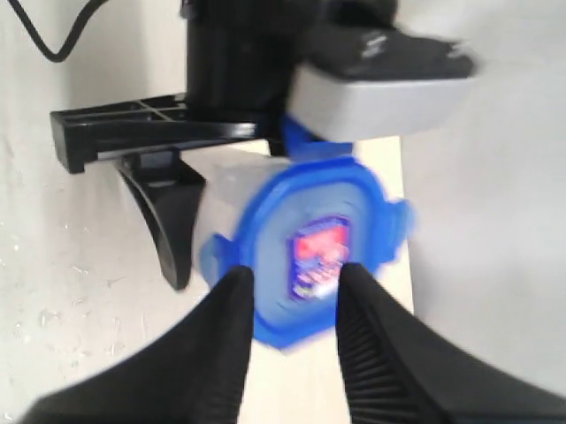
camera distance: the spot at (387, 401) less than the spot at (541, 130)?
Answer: yes
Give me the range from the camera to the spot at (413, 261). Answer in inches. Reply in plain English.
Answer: Somewhere near 20.8 inches.
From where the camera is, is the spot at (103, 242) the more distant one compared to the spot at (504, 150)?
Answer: no
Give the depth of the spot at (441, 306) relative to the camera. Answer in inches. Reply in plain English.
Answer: Close to 19.8 inches.
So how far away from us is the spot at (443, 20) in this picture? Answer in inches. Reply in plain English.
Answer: I'd estimate 19.3 inches.
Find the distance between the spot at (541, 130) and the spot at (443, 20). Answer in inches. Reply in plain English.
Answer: Best guess: 6.6 inches.
